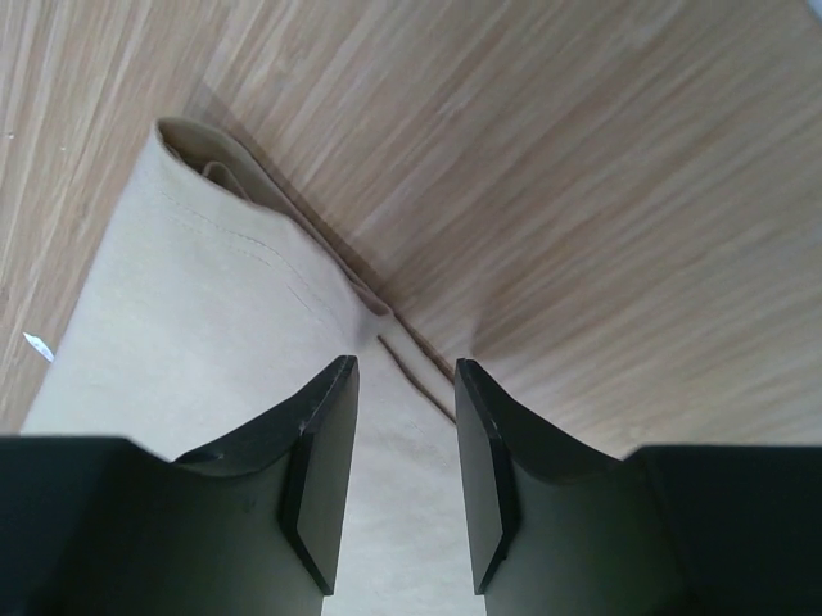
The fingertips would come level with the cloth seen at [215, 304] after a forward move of 0.032 meters.
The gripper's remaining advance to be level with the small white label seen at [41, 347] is 0.063 meters.
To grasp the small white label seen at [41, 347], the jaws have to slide left.
